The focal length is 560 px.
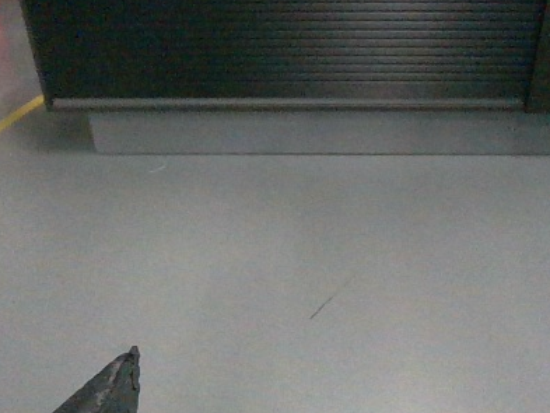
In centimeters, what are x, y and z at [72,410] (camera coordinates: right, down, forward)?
(-3.0, 3.0, 8.4)

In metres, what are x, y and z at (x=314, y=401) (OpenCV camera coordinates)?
(0.060, 0.297, 0.837)

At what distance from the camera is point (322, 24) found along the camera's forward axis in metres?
1.46

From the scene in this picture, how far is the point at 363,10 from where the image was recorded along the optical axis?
4.715 feet

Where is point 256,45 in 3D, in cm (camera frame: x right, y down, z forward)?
(-4.4, -41.9, 149.6)

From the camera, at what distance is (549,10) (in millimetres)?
1334

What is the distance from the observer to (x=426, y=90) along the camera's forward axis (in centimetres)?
150.4

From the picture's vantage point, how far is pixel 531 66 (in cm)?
142.5

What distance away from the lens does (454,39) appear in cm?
142.3

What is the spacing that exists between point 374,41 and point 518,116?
479 millimetres

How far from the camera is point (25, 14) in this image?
1.52 metres

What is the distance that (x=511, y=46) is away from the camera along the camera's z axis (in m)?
1.42

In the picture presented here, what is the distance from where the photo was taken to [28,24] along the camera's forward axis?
1531 mm
